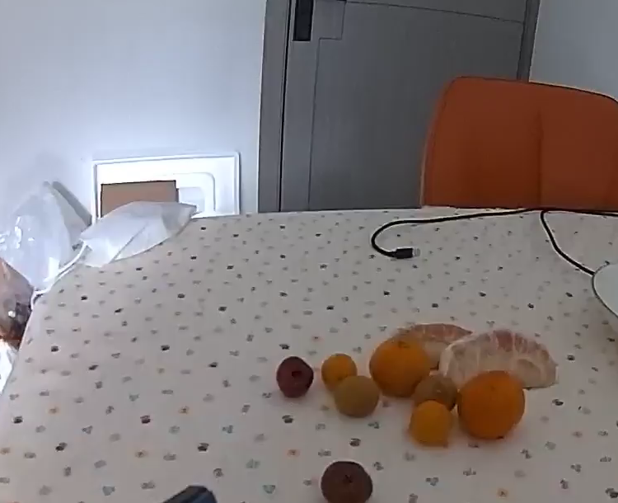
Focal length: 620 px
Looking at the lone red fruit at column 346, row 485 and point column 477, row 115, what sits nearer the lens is the lone red fruit at column 346, row 485.
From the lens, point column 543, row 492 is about 303 millimetres away.
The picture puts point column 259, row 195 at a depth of 1987 millimetres.
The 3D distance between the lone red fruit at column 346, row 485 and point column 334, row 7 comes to 1754 millimetres.
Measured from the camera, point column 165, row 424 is 362 millimetres away.
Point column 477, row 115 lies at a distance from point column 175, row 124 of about 1159 millimetres.
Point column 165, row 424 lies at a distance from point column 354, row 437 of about 118 millimetres.
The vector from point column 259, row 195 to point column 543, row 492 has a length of 1738 millimetres.
